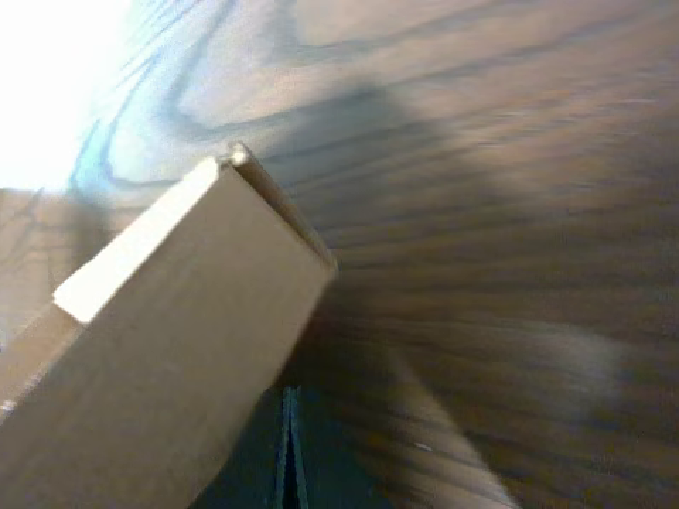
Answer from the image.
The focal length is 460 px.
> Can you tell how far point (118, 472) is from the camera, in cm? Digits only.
7.4
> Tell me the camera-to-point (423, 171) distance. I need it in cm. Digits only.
11.4
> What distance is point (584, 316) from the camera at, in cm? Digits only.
8.7
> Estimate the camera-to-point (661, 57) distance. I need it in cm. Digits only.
8.1
